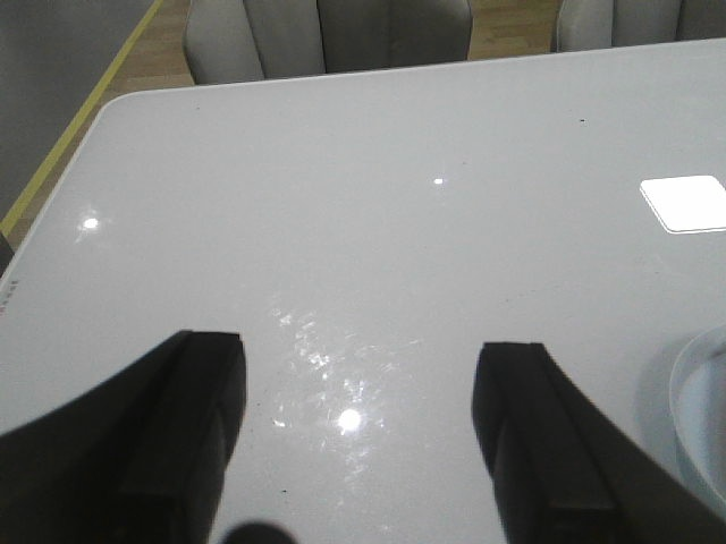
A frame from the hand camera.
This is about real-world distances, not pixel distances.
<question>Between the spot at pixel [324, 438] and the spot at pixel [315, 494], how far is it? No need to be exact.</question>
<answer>39 millimeters</answer>
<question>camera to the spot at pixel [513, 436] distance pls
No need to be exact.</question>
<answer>87 millimeters</answer>
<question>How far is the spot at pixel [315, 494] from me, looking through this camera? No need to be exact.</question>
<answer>368 millimeters</answer>
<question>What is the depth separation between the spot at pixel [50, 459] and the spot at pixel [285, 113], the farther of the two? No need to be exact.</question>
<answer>674 millimeters</answer>
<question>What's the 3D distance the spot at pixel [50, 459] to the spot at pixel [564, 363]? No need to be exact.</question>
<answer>409 millimeters</answer>
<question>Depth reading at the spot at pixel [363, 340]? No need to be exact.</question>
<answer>457 millimeters</answer>
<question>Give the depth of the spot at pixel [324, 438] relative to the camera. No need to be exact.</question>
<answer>396 millimeters</answer>
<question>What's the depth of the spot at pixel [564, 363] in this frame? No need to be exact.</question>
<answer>425 millimeters</answer>
